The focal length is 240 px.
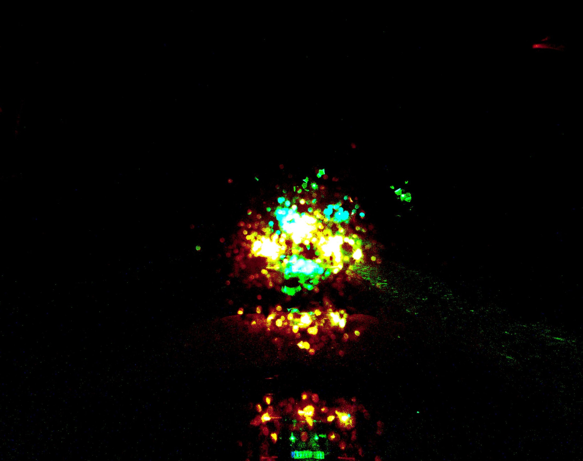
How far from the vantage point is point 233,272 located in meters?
7.73

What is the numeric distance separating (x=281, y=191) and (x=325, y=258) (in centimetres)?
4665

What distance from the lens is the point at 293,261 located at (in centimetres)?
485

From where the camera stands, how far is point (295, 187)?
4976cm

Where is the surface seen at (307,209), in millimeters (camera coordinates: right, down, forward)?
(3364, -4427, 49151)

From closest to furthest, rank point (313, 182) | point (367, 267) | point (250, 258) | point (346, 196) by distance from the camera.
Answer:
point (367, 267)
point (250, 258)
point (346, 196)
point (313, 182)

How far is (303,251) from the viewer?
4.84 metres

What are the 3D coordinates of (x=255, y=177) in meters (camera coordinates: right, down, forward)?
(-11.77, -16.98, 75.56)

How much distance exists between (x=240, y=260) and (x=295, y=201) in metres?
40.2

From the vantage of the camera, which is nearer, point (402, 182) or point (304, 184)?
point (402, 182)

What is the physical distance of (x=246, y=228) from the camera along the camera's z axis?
162 ft

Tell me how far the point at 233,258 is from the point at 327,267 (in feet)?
24.3

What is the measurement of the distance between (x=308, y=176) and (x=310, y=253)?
48.2m

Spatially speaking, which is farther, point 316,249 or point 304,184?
point 304,184

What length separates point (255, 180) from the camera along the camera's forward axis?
75.6 metres

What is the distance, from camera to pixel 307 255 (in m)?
4.83

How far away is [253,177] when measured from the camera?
75355 millimetres

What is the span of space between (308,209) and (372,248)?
38.3 meters

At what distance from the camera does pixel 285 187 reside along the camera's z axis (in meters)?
50.4

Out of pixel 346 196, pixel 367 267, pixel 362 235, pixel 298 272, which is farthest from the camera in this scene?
pixel 346 196

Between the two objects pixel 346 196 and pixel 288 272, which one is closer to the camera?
pixel 288 272

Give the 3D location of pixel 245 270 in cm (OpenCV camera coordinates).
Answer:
(-155, 132, 794)

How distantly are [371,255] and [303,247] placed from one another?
585 cm
